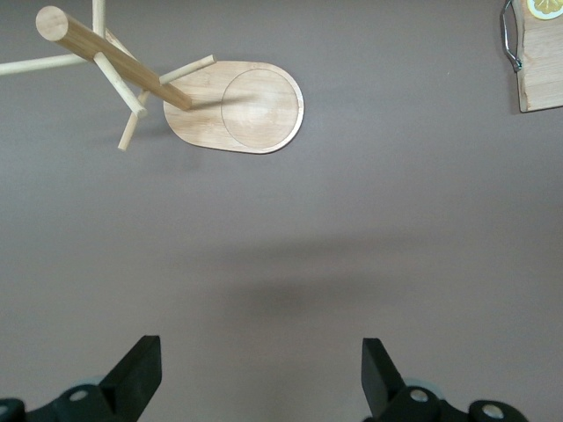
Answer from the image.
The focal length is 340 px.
The lateral shift required before the jaws line up with the rack at [233, 105] is 68 millimeters left.
The range from the camera to the rack at [233, 105] is 519 millimeters.
